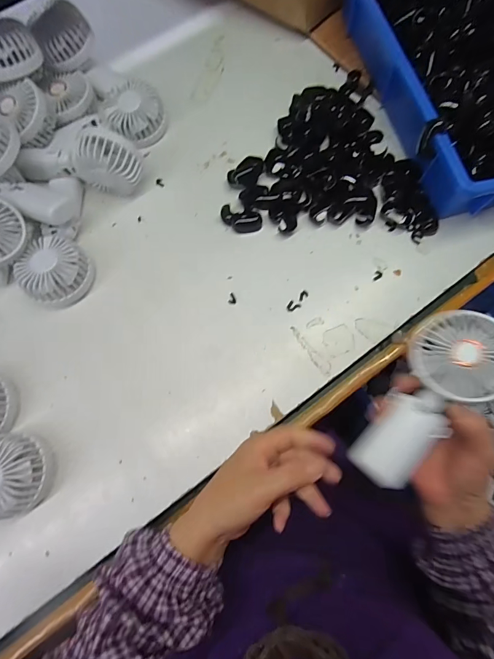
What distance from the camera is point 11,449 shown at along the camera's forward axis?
1.241 feet

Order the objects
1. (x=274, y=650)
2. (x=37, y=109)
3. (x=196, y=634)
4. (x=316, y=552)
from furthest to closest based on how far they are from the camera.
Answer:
(x=37, y=109) → (x=316, y=552) → (x=196, y=634) → (x=274, y=650)

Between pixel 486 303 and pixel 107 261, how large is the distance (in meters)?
0.895

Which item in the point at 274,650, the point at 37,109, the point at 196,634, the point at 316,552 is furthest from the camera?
the point at 37,109

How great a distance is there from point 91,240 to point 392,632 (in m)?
0.532

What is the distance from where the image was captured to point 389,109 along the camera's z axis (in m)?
0.528

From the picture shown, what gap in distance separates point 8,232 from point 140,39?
0.413 m

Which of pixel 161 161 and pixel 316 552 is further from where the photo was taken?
pixel 161 161

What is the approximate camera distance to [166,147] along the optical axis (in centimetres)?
52.9

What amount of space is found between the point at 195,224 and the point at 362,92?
0.341 m

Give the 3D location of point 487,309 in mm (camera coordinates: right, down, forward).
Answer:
(609, -51, 870)

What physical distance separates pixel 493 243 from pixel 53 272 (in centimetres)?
57.8

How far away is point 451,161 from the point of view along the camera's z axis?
0.407 m

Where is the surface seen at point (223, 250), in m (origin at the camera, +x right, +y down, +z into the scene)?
(-0.032, -0.109, 0.475)

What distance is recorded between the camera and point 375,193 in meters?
0.482

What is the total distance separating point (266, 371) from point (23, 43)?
21.01 inches

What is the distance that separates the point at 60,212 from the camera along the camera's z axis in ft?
1.407

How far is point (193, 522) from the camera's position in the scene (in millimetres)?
301

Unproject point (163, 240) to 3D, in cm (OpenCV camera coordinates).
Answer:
(-11.7, -12.4, 48.1)

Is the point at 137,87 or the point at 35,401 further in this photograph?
the point at 137,87

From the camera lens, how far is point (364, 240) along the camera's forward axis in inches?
18.60

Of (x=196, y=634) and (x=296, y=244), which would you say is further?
(x=296, y=244)

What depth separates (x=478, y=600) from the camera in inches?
12.02
